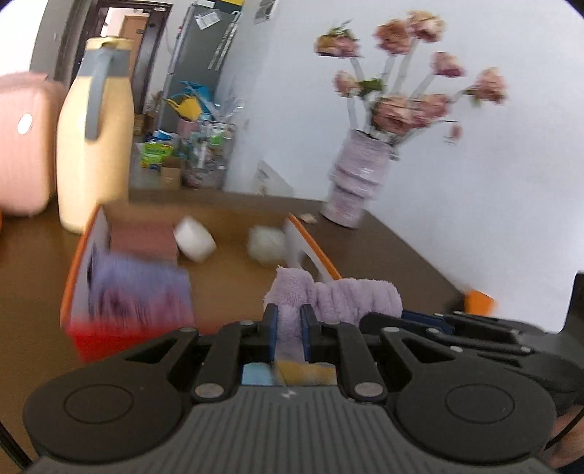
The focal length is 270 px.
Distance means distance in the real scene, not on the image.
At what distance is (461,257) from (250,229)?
55.5 cm

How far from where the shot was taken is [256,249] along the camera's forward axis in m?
0.437

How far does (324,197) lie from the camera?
1.151m

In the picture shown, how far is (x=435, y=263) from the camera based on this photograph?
0.702 m

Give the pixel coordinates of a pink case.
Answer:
(22, 146)

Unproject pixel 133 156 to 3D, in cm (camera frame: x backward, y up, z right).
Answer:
(-262.2, 98.7, -178.2)

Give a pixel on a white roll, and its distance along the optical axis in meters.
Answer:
(195, 243), 0.381 meters

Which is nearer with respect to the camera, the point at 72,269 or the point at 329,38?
the point at 72,269

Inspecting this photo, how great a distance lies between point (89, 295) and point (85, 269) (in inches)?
1.17

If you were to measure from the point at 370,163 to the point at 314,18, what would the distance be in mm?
1173

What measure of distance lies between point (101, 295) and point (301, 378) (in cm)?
23.5

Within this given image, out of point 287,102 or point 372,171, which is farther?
point 287,102

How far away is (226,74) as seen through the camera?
232.8cm

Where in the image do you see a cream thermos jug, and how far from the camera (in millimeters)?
[95,139], 287 millimeters

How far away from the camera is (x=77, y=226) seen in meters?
0.354

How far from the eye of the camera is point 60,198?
0.333m

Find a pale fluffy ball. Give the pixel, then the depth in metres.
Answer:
(266, 243), 0.438 metres

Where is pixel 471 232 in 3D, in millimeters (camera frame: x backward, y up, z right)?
(-601, 28, 474)

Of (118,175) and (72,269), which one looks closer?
(72,269)

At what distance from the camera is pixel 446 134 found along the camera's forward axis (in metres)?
0.637

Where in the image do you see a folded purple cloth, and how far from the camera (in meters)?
(139, 288), 0.278 meters

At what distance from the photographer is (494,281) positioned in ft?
1.786

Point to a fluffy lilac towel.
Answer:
(343, 297)
